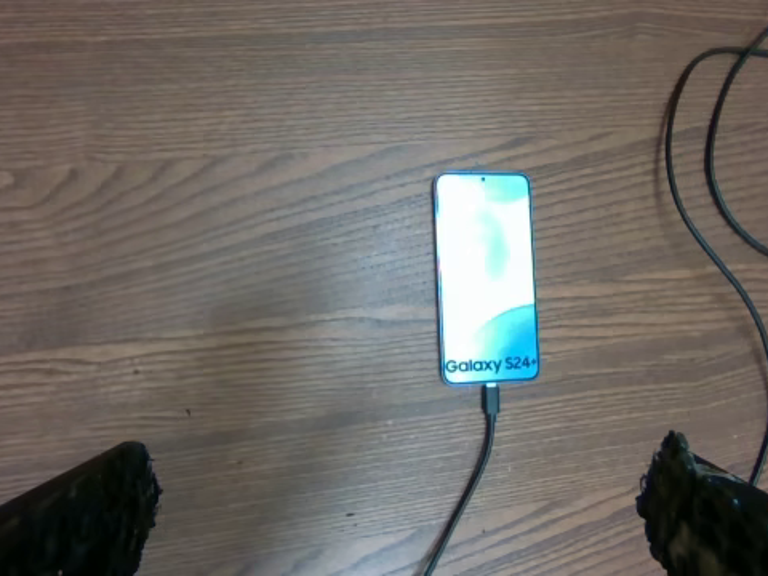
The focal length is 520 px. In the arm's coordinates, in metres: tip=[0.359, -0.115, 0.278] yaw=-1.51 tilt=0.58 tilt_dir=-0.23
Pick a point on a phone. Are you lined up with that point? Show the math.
Phone: at (480, 199)
Spot straight below the gripper: (334, 370)
Offset right in the picture ≈ 0.108 m
Offset up in the picture ≈ 0.131 m
Picture right, in the arm's axes = (cos(yaw), sin(yaw)) = (cos(-1.51), sin(-1.51)) = (0.061, -0.998)
Picture up, in the arm's axes = (-sin(yaw), cos(yaw)) = (0.998, 0.061)
Move = offset right * picture right + offset up * picture up = 0.108 * (0.061, -0.998) + 0.131 * (0.998, 0.061) = (0.137, -0.100) m
Target = tip + move = (0.359, -0.115) + (0.137, -0.100) = (0.496, -0.215) m
Length of the move = sqrt(0.137^2 + (-0.100)^2) = 0.170 m
Lined up (within 0.02 m)? 0.170 >= 0.02, so no
